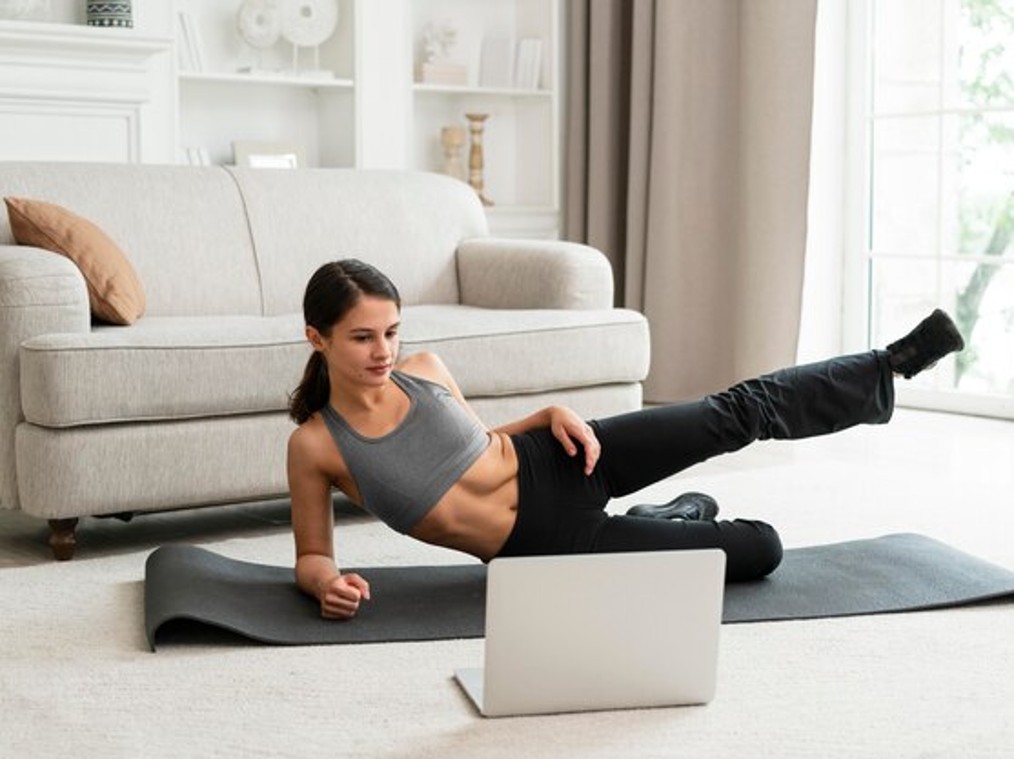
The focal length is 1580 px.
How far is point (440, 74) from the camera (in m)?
5.55
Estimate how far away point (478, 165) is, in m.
5.63
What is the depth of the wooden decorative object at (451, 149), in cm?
563.3
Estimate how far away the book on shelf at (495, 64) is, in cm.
574.6
